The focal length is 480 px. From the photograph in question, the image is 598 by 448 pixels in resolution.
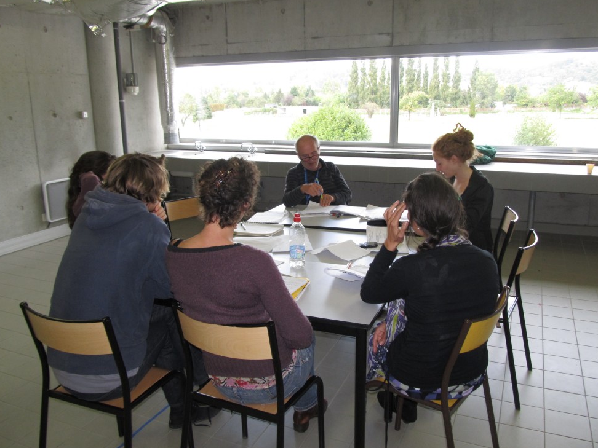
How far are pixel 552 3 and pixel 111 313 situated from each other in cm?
502

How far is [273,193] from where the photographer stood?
245 inches

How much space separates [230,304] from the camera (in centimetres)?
152

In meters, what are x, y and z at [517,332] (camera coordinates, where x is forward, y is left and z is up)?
(2.97, -1.34, -0.67)

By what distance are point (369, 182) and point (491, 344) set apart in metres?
3.17

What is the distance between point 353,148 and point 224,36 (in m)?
2.20

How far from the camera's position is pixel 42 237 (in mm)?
5055

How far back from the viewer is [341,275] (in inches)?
82.6

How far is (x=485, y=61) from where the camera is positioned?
5.22m

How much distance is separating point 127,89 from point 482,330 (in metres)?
5.47

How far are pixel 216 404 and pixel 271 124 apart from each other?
5196 millimetres

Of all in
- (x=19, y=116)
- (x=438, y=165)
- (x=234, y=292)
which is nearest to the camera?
(x=234, y=292)

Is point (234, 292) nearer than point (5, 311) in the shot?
Yes

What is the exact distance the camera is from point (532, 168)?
15.4ft

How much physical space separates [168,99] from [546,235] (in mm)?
4831

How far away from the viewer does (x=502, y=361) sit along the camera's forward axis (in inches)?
104

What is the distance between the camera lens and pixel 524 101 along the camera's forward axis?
205 inches

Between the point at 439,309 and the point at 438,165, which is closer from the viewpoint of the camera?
the point at 439,309

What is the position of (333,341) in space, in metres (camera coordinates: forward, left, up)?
(2.93, -0.21, -0.71)

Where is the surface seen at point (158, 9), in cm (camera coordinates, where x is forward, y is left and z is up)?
(596, 173, 265)

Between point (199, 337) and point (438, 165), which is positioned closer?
point (199, 337)

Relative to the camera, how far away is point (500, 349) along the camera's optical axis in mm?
2761

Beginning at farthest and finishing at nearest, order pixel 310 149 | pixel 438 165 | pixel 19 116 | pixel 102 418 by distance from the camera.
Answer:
pixel 19 116, pixel 310 149, pixel 438 165, pixel 102 418
